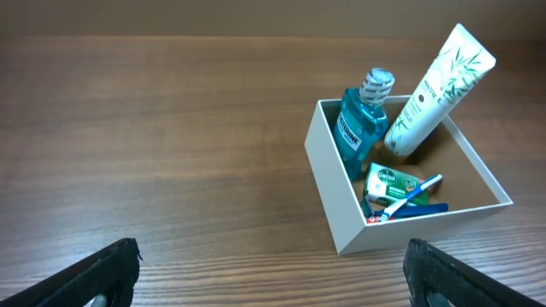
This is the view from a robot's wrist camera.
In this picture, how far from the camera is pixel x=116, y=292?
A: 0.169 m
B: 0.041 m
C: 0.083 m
C
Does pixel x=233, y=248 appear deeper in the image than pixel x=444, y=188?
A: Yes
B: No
B
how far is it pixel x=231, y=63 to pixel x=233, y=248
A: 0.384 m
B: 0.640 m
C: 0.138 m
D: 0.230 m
A
